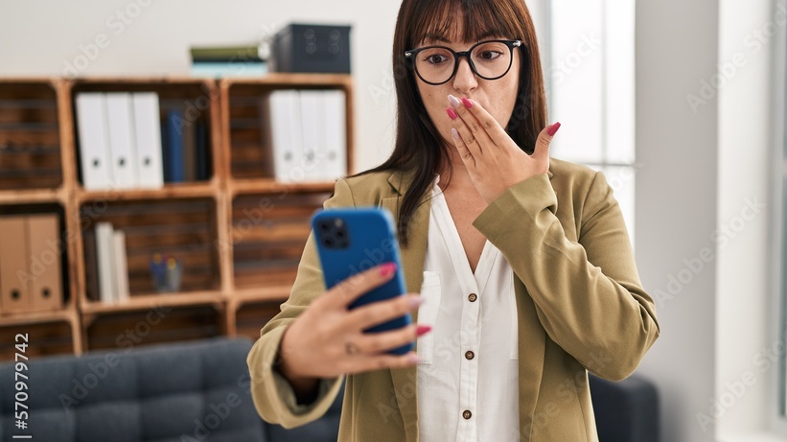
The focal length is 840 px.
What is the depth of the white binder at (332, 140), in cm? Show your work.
Opposite edges: (333, 90), (336, 179)
Real size ≈ 36.0 cm
Size in the image = √((336 - 333)² + (179 - 90)²) = 89 px
Depth = focal length × real size / size in the image = 840 × 36.0 / 89 = 339.8 cm
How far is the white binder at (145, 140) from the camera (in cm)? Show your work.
Opposite edges: (145, 92), (151, 188)
Real size ≈ 35.8 cm
Size in the image = √((151 - 145)² + (188 - 92)²) = 96 px
Depth = focal length × real size / size in the image = 840 × 35.8 / 96 = 313.2 cm
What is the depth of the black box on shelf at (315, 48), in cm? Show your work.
Opposite edges: (269, 47), (350, 49)
Real size ≈ 32.2 cm
Size in the image = √((350 - 269)² + (49 - 47)²) = 81 px
Depth = focal length × real size / size in the image = 840 × 32.2 / 81 = 333.9 cm
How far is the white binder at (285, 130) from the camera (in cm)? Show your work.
Opposite edges: (281, 90), (288, 182)
Real size ≈ 36.6 cm
Size in the image = √((288 - 281)² + (182 - 90)²) = 92 px
Depth = focal length × real size / size in the image = 840 × 36.6 / 92 = 334.2 cm
